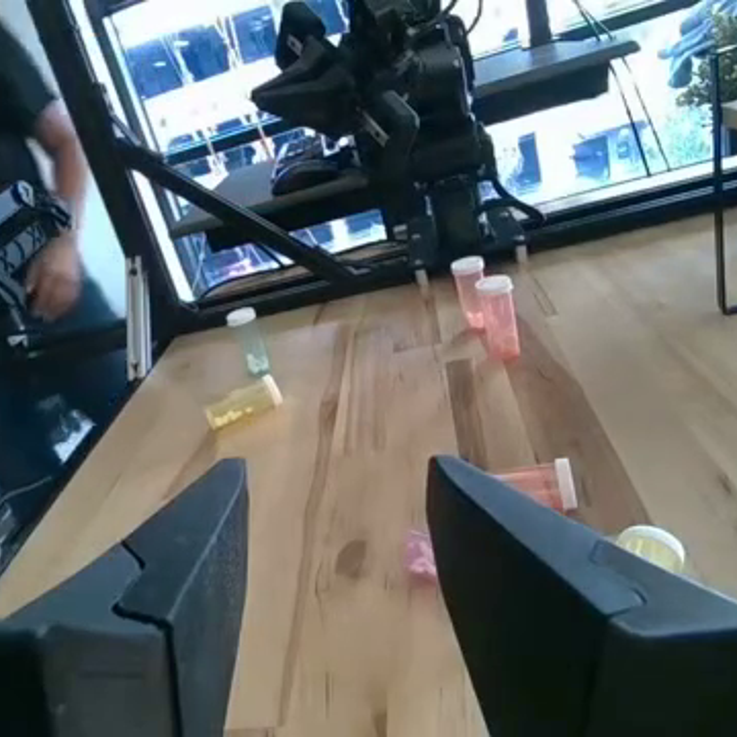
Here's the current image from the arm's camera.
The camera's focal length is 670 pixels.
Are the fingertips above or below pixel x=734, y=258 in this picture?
below
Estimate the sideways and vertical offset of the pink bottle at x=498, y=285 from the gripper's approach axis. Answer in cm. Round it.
right 15, down 6
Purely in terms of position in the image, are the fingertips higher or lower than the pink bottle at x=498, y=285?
lower
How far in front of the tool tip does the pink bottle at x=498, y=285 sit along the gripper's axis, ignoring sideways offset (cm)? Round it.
40
